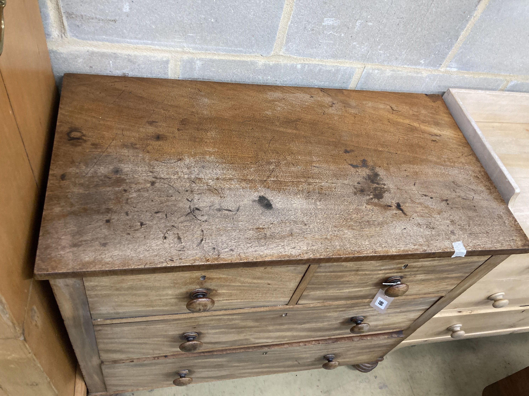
### Which one is deeper in the image, the concrete block at (267, 73) or the spot at pixel (310, 226)?
The concrete block at (267, 73) is more distant.

### Between the spot at pixel (223, 297) and the concrete block at (267, 73), what's the distance (cm)?
Roughly 56.5 centimeters in a straight line.

### Estimate the camera's range to the spot at pixel (223, 297). [cm]
104.8 centimeters or so.

### At what distance from the camera does the spot at pixel (86, 214) appear (cm)?
Estimated at 92.1 centimeters.

### Tell me how far into the scene the spot at pixel (490, 103) sits, measured from the camera. [cm]
Close to 139.0 centimeters.

